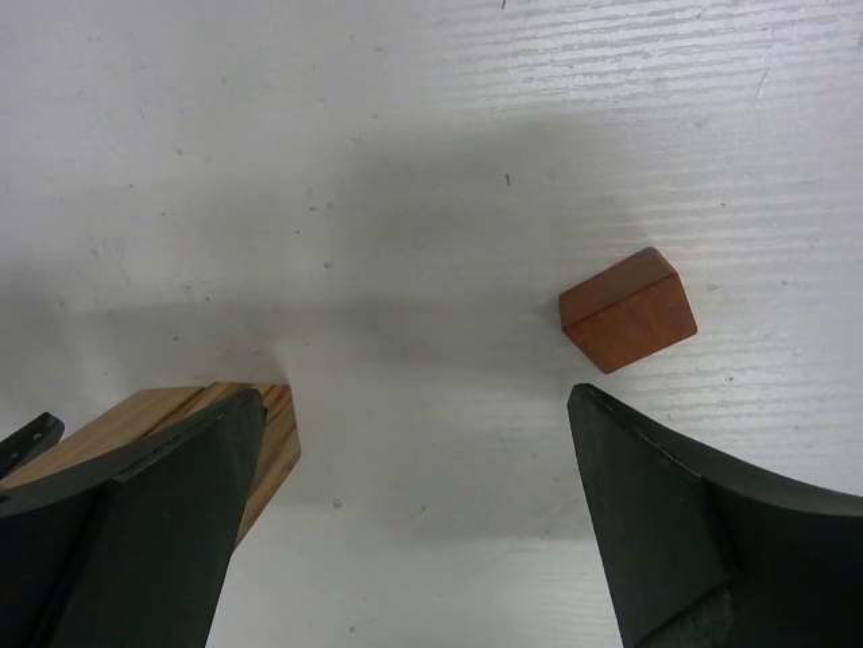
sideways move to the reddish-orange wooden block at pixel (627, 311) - 0.053 meters to the right.
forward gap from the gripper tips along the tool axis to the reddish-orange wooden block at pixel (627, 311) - 0.005 meters.
